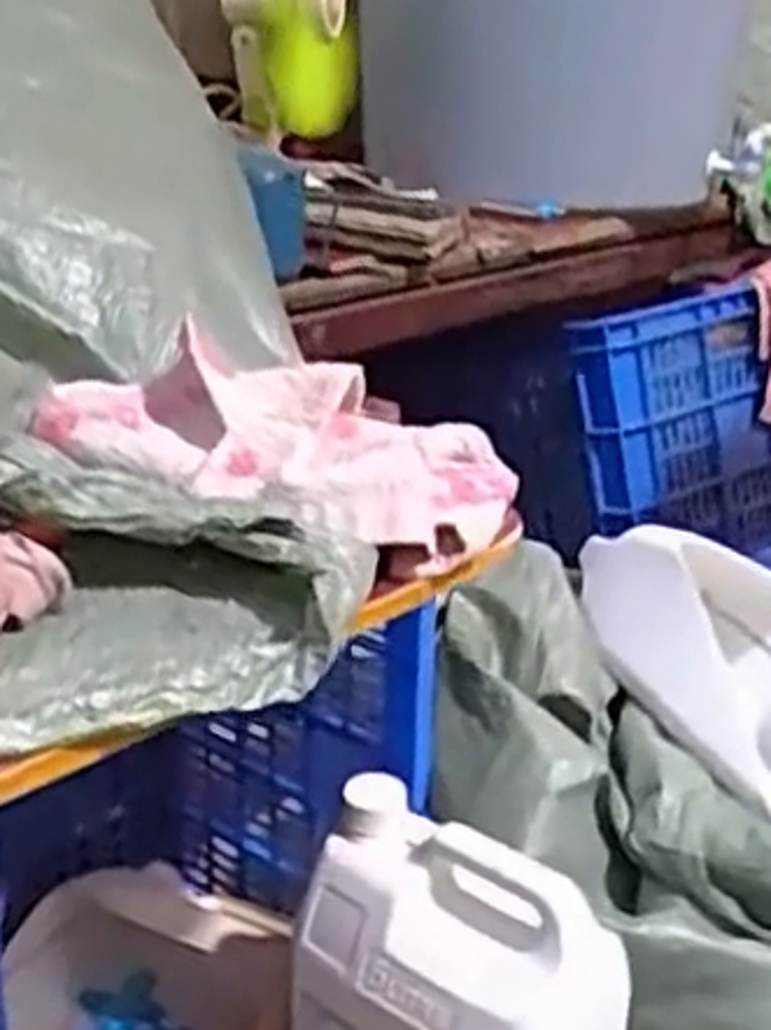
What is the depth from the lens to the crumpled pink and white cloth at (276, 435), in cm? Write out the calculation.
Edges: (61, 384), (489, 545)
Real span across the view ≈ 26.1 cm
Span in pixels = √((489 - 61)² + (545 - 384)²) = 457 px
Focal length ≈ 1400 px
Depth = focal length × real span / span in pixels = 1400 × 26.1 / 457 = 80.0 cm
